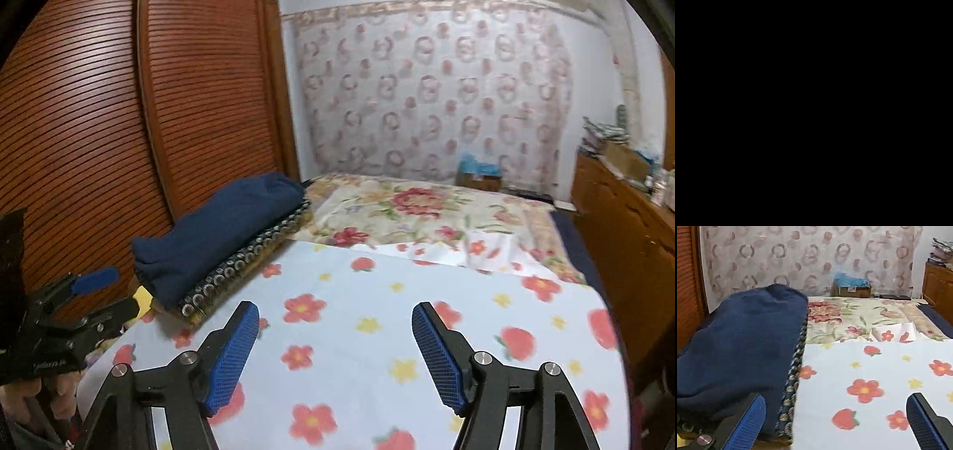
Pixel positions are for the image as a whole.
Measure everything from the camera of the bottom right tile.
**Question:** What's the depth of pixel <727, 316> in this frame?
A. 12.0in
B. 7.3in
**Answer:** A. 12.0in

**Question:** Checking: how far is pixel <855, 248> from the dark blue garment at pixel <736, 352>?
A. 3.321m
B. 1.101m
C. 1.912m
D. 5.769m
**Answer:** C. 1.912m

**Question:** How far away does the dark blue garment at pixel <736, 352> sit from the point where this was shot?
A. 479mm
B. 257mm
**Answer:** B. 257mm

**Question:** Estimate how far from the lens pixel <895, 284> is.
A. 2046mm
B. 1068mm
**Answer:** A. 2046mm

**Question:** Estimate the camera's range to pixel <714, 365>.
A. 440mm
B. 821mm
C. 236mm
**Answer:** C. 236mm

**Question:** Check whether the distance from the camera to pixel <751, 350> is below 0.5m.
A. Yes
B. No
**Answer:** A. Yes

